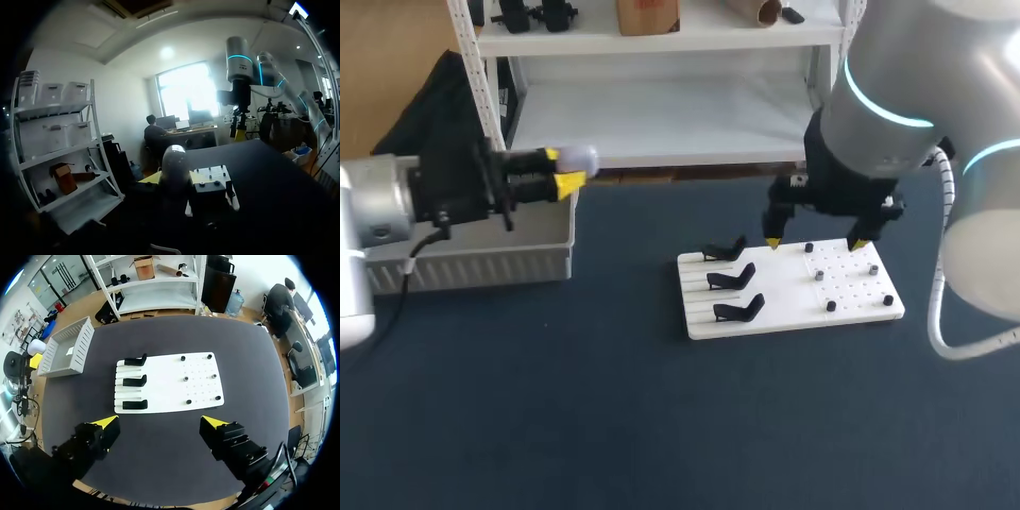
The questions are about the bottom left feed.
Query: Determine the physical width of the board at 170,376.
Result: ~0.157 metres
